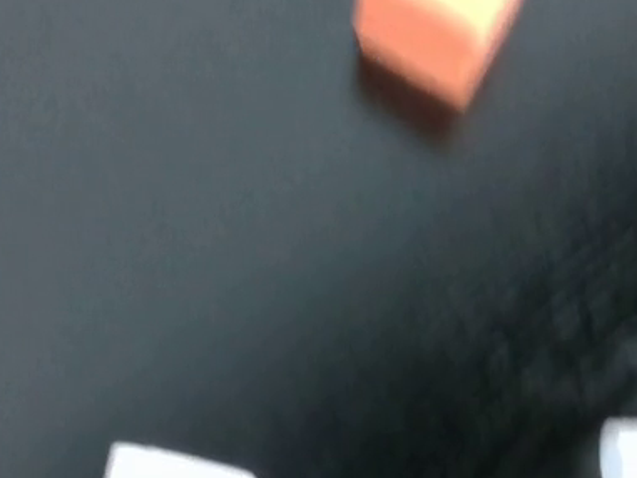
Input: The spot at pixel (137,199) — depth?
[A] 12.7 inches [B] 27.3 inches
Output: A
Input: What is the distance between the spot at pixel (338,169) and the spot at pixel (32,0), measured point to point?
[A] 14.8 inches [B] 26.7 inches [C] 4.6 inches [D] 8.2 inches
Output: C
Input: Looking at this photo, what's the depth of the spot at pixel (201,385)?
[A] 22.1 inches [B] 11.9 inches
Output: B
Input: What's the as-the-crow-flies distance from the spot at pixel (137,199) to the spot at pixel (487,228)?
[A] 4.3 inches [B] 2.1 inches [C] 9.0 inches
Output: A
